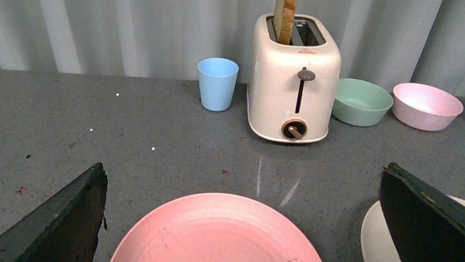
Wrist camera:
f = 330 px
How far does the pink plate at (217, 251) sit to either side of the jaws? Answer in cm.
left: 0.3

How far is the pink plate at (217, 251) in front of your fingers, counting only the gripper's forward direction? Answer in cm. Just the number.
17.2

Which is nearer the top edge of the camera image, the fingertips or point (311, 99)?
point (311, 99)

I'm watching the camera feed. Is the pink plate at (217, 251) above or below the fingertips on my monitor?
below

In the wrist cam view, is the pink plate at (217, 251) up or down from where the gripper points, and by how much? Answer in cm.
down: 27.2

